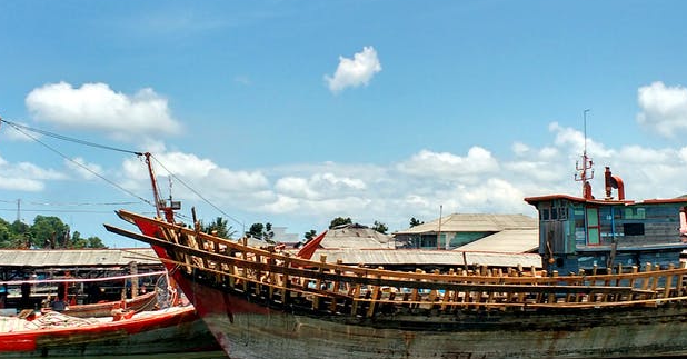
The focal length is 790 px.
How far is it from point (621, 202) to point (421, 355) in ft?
30.2

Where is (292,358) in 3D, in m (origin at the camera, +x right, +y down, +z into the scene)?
(-1.37, 4.83, 21.18)

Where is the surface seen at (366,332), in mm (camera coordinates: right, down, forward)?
(612, 4154, 21252)

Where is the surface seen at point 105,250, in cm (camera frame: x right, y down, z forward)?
(-1310, 392, 4310)

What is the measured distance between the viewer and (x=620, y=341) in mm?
23351

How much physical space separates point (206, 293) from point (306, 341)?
9.74 ft

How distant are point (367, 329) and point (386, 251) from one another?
23197 millimetres

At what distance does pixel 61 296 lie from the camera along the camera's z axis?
134 ft

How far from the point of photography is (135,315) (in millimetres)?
27462

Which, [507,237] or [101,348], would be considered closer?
[101,348]

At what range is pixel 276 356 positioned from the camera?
69.4 ft

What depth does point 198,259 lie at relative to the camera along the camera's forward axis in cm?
2056

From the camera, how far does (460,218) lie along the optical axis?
196 feet

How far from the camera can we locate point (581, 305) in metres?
22.4

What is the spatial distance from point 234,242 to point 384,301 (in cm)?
433

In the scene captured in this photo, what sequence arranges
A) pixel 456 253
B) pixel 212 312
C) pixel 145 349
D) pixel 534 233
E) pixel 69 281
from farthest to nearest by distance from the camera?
1. pixel 534 233
2. pixel 456 253
3. pixel 69 281
4. pixel 145 349
5. pixel 212 312

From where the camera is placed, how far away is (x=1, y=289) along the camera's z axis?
35.5 meters

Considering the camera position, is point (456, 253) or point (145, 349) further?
point (456, 253)

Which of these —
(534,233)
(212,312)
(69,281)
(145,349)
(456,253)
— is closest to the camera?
(212,312)

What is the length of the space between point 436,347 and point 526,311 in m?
2.75

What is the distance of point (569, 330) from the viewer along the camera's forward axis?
2267 centimetres

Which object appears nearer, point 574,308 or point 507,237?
point 574,308

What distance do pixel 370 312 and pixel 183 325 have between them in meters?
7.17
